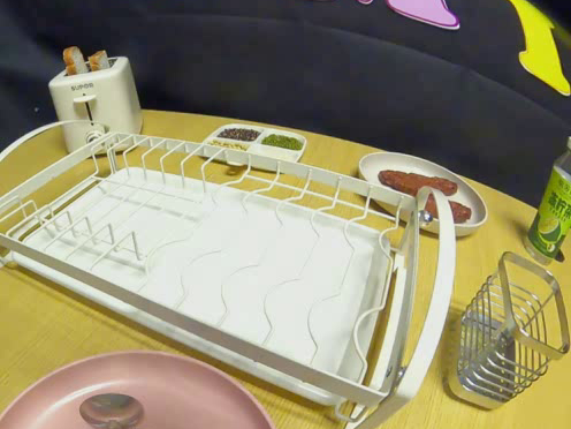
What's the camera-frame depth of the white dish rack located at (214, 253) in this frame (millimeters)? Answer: 360 millimeters, roughly.
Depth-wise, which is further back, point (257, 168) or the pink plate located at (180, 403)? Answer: Point (257, 168) is further away.
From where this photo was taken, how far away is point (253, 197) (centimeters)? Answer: 45.0 centimeters.
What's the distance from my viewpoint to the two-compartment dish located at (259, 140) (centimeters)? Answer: Roughly 63.8 centimeters.
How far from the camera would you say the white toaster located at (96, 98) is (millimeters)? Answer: Maybe 485 millimeters.
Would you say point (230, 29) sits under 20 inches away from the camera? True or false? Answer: False.
